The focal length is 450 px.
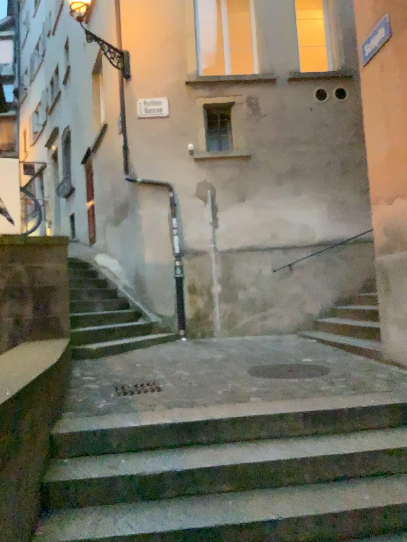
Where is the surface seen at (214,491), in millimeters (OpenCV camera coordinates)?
(60, 1179, 2367)

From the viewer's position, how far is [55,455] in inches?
98.3

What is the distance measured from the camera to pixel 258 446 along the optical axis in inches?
101

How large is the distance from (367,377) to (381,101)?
93.4 inches

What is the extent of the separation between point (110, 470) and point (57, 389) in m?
0.62

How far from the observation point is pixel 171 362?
15.7 feet

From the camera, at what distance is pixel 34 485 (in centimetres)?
213

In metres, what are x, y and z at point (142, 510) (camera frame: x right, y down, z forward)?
(-0.30, 1.21, 2.23)

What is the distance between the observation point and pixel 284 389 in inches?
129

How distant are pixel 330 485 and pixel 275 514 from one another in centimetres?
40

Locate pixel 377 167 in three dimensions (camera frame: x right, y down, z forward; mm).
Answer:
(1588, -890, 4129)

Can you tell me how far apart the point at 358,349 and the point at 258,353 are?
1.04 metres

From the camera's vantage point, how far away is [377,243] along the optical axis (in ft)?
14.0

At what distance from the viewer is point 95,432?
2.70 m

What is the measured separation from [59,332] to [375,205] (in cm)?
343

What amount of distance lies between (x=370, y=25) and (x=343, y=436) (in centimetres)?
356

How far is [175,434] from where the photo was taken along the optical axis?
2727mm

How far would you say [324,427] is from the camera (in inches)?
109
